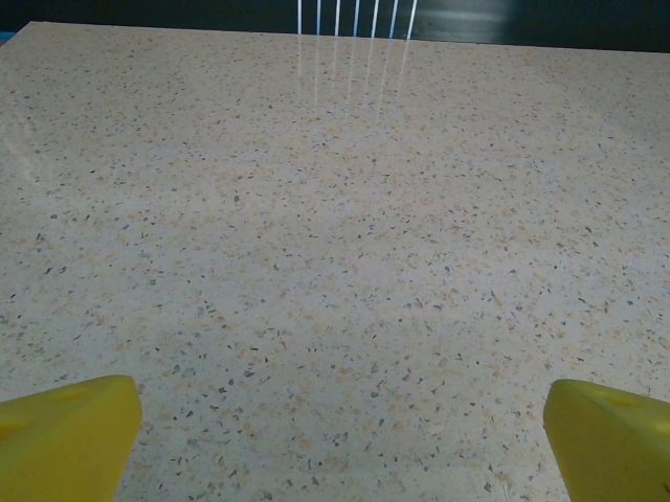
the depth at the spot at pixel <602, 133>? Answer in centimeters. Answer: Looking through the camera, the spot at pixel <602, 133> is about 31.8 cm away.
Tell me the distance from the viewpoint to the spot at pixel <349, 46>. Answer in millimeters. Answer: Seen from the camera, the spot at pixel <349, 46> lies at a depth of 394 mm.
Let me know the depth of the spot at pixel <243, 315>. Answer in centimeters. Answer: Along the camera's viewing axis, the spot at pixel <243, 315> is 19.0 cm out.
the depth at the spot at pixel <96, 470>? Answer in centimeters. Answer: Along the camera's viewing axis, the spot at pixel <96, 470> is 7.9 cm out.
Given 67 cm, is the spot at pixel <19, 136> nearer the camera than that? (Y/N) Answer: Y
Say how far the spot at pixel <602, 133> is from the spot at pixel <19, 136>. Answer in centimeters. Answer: The estimated distance from the spot at pixel <19, 136> to the spot at pixel <602, 133> is 42.6 cm.
